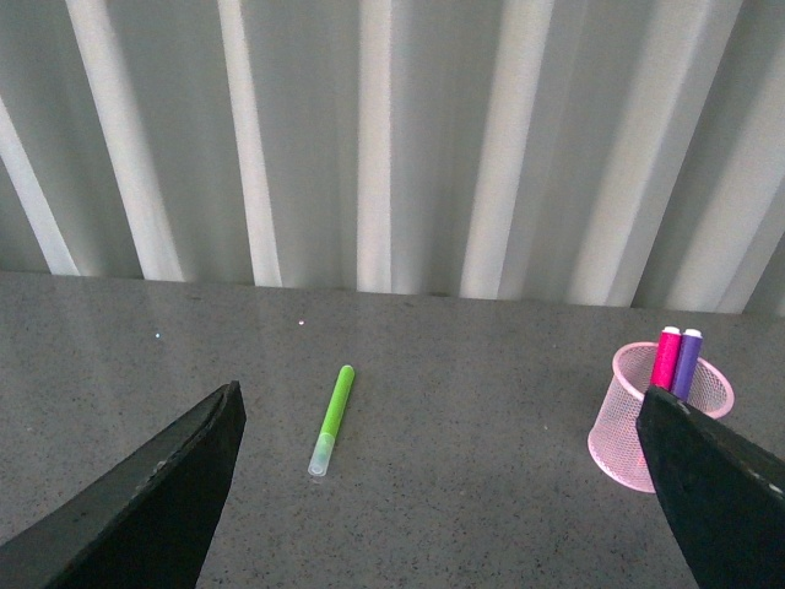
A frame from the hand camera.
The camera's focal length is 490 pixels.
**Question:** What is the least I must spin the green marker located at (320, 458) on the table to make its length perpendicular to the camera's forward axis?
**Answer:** approx. 82°

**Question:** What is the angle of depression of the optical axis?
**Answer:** approx. 30°

